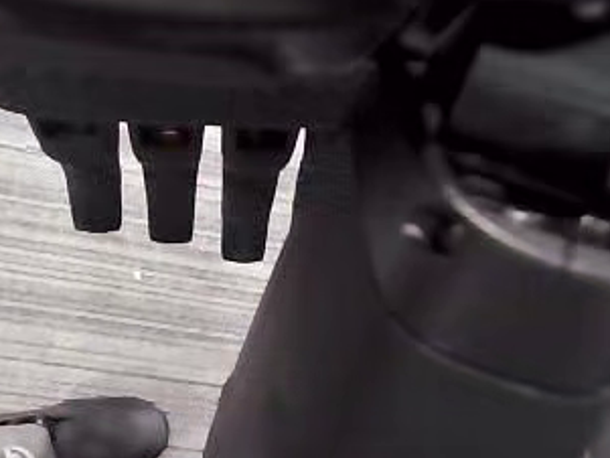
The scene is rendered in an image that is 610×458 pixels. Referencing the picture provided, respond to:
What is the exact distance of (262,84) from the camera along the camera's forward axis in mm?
66

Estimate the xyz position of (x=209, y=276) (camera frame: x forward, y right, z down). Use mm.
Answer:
(638, -101, 52)

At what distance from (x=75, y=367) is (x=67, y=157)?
50.3 cm

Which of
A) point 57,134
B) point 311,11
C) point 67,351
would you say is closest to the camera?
point 311,11

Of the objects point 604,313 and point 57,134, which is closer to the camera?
point 604,313

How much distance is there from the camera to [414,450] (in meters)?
0.072

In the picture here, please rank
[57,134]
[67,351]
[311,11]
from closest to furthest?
[311,11], [57,134], [67,351]

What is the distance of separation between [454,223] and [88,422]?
0.534 m

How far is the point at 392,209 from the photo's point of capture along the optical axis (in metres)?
0.064

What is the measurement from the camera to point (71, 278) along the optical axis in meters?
0.580

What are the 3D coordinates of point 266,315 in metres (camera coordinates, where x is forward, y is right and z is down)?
(0.089, -0.006, 0.013)

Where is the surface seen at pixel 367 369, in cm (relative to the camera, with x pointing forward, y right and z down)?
(6.9, 0.7, 1.6)

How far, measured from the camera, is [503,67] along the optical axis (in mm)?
57

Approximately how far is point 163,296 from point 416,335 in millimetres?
574

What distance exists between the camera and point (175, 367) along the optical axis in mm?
602

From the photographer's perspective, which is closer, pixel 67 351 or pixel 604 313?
pixel 604 313

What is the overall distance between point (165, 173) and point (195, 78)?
0.073 meters

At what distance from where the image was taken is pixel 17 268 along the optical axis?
56.3 centimetres

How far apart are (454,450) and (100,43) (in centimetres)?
5.7

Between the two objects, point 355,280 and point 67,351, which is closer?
point 355,280

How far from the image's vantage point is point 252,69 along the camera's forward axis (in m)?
0.062

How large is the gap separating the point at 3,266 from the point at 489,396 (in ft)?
1.909

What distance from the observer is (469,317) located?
2.46 inches
